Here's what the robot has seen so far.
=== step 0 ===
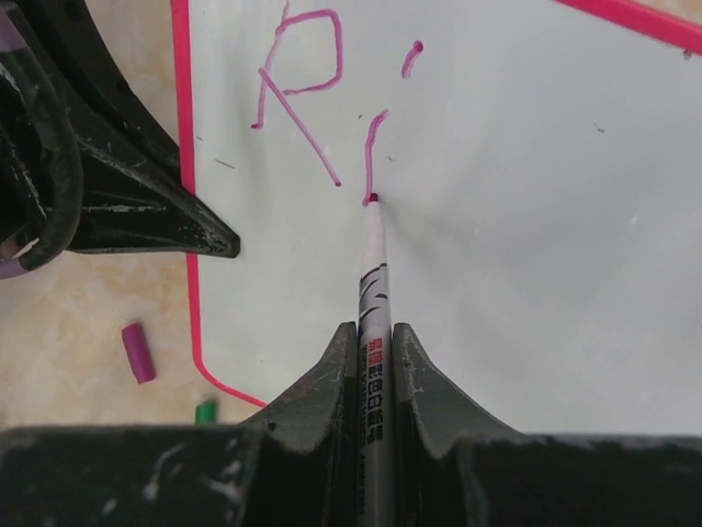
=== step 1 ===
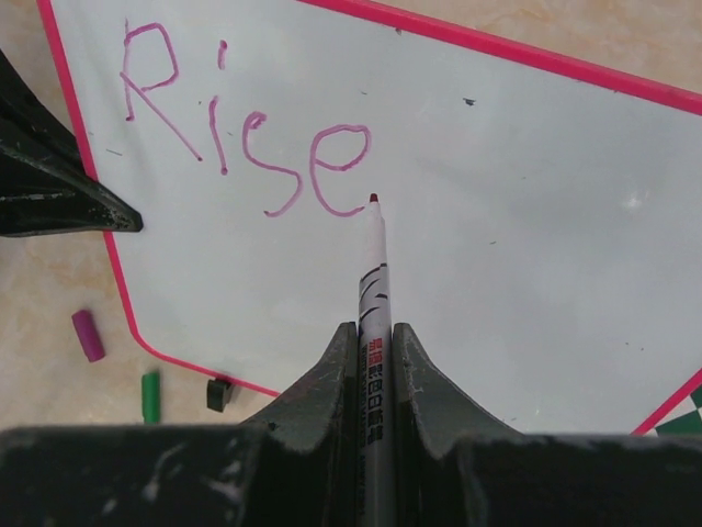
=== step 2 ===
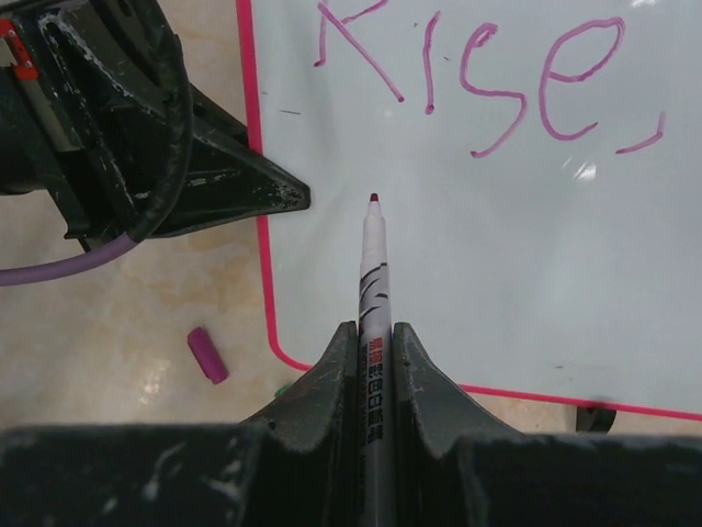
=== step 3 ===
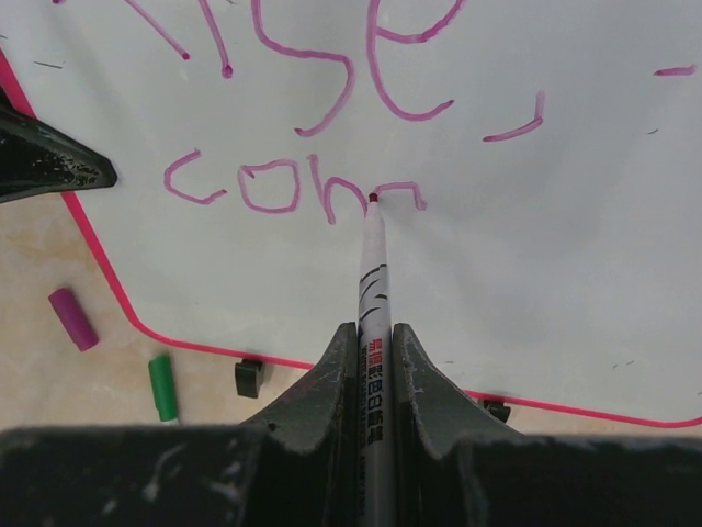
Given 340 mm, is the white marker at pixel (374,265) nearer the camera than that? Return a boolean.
True
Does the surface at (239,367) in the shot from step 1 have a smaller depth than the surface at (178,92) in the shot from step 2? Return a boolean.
False
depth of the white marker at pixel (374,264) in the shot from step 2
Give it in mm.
157
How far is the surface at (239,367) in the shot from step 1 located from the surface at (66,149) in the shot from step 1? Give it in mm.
176
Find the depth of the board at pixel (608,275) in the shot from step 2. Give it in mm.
242
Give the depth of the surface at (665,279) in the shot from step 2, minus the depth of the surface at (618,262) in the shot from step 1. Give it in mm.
32
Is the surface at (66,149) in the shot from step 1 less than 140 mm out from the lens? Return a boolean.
False
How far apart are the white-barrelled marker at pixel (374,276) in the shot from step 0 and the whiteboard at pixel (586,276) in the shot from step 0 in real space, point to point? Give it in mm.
83
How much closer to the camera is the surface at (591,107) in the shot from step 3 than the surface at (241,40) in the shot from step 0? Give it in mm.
25
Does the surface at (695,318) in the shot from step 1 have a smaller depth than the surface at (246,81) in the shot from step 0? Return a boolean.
False
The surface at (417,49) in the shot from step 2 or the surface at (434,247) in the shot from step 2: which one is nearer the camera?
surface at (417,49) in the shot from step 2
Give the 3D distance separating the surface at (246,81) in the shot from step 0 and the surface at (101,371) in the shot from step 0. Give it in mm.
269
